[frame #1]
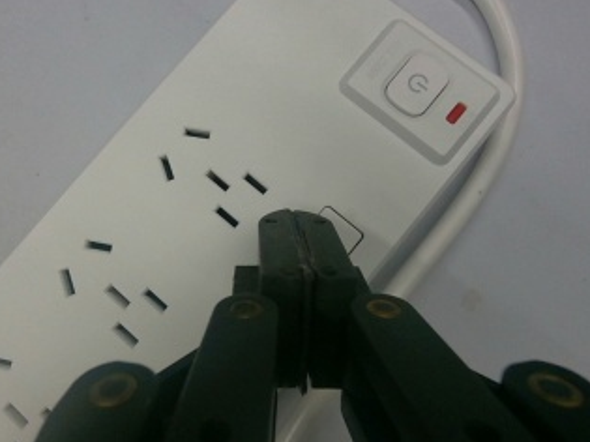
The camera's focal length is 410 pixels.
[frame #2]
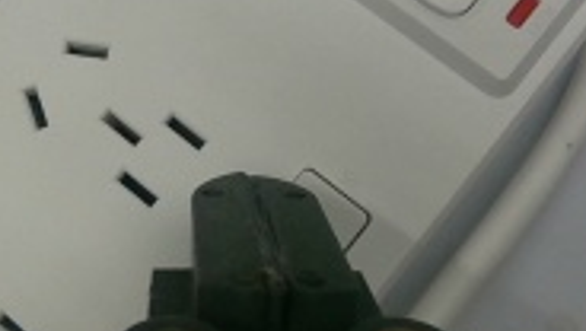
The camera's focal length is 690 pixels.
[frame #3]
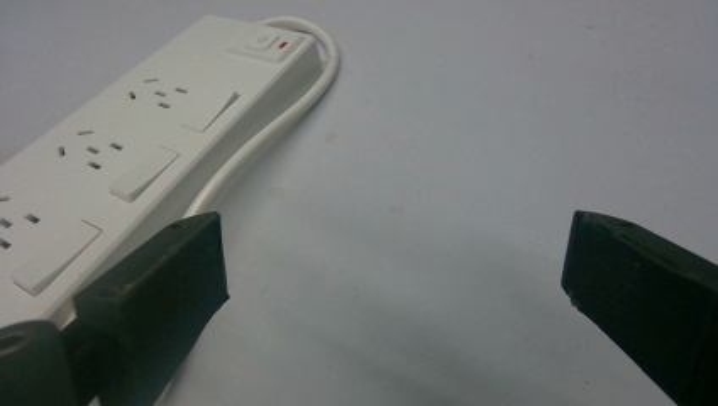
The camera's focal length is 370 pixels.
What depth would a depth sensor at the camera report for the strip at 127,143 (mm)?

about 173 mm

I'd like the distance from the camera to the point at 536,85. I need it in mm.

about 209 mm

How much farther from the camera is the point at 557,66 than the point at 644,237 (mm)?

about 142 mm

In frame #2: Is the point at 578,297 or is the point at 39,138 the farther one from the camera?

the point at 578,297

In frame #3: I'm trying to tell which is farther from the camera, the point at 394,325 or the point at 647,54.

the point at 647,54

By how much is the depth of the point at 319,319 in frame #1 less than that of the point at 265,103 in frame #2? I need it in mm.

45 mm

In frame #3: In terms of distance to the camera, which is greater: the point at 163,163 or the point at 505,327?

the point at 163,163

